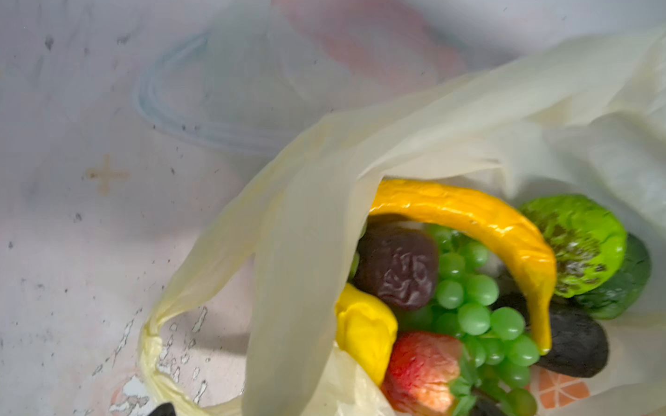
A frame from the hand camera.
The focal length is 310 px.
From the camera's point of view, is the point at [295, 46] or the point at [5, 228] farther away?
point at [295, 46]
Report the depth value at the point at [607, 6]. I need it in cm. Just the number.
36.1
How far away does the point at [152, 173] sit from the point where this was shot (cm)? Just the number.
20.8
Identify the one closer to the camera: the point at [336, 90] or the point at [208, 173].
point at [208, 173]
